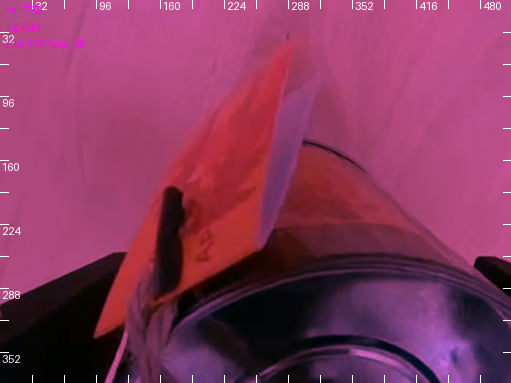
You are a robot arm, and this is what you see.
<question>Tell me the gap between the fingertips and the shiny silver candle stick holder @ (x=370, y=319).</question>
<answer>38 millimetres</answer>
